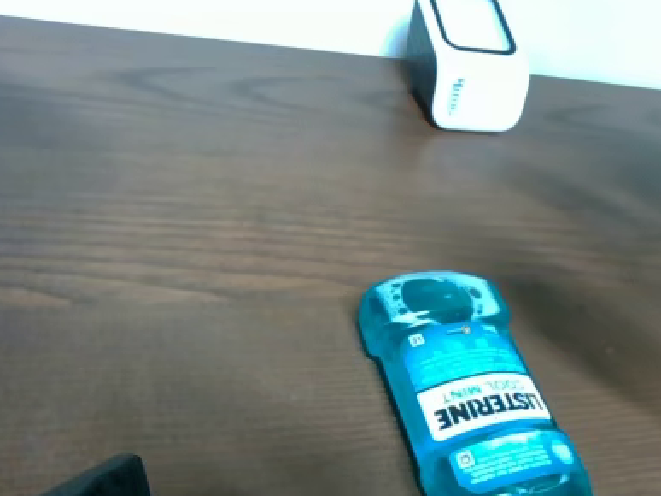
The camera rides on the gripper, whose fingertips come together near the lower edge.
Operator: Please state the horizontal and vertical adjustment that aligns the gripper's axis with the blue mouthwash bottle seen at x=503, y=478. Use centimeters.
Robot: The in-plane displacement from the gripper axis to the blue mouthwash bottle seen at x=503, y=478 amounts to 3.6 cm right and 8.4 cm down.
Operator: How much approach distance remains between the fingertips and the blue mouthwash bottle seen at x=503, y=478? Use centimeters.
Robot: That'd be 8.8 cm.
